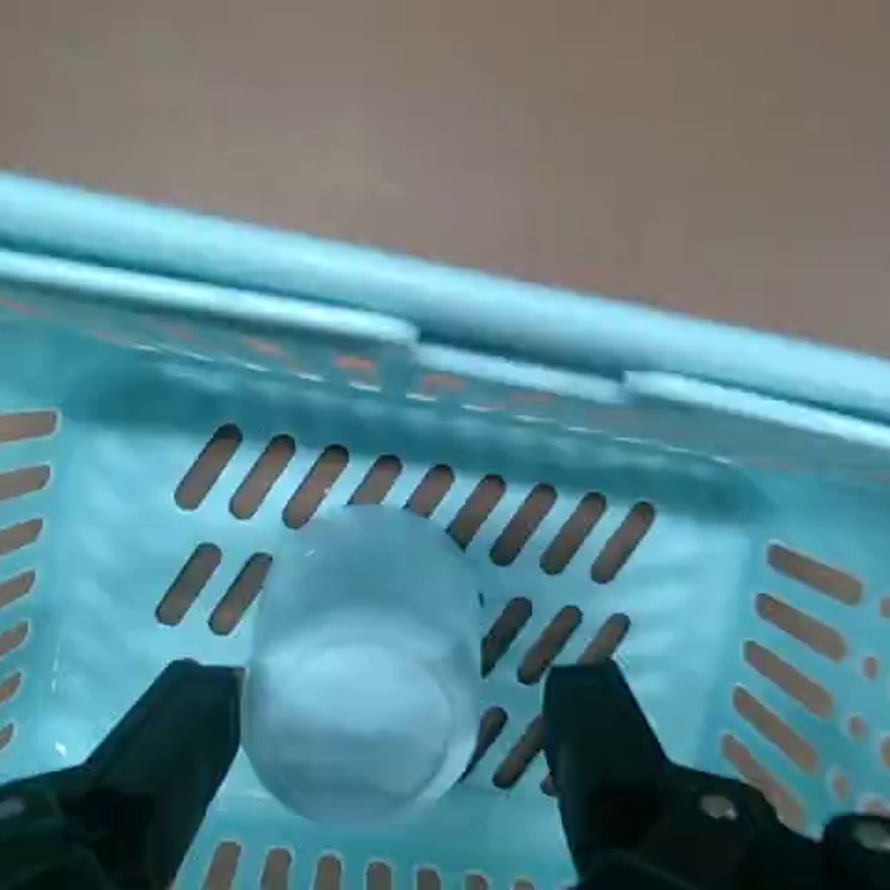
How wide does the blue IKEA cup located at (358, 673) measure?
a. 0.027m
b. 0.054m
b
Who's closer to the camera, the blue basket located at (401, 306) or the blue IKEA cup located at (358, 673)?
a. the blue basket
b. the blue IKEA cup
a
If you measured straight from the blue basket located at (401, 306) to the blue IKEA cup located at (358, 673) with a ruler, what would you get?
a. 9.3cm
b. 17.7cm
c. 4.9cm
a
